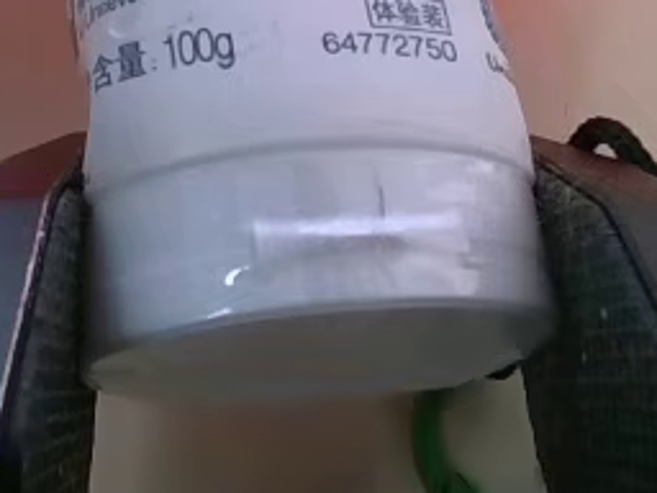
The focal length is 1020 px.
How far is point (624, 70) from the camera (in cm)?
13.3
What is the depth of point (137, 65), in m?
0.078
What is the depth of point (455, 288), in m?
0.069
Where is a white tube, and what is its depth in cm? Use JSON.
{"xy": [273, 21], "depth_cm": 7.6}
